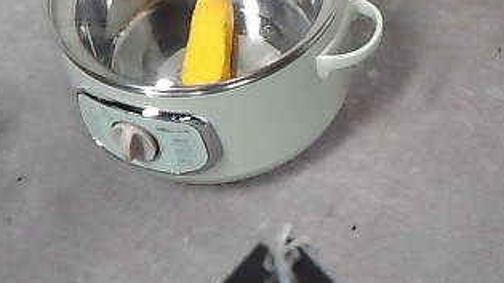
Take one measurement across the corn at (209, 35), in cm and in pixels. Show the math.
Physical size ~ 3.9 cm
Edges: (189, 35), (234, 35)
Apparent size = 234 - 189 = 45 px
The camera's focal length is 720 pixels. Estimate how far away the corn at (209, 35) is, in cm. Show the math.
Depth = focal length * physical size / apparent size = 720 * 3.9 / 45 = 62.4 cm
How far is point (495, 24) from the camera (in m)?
0.699
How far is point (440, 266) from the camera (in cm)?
55.5
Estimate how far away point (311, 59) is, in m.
0.535
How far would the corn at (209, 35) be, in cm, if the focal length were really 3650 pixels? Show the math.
Depth = focal length * physical size / apparent size = 3650 * 3.9 / 45 = 316.3 cm
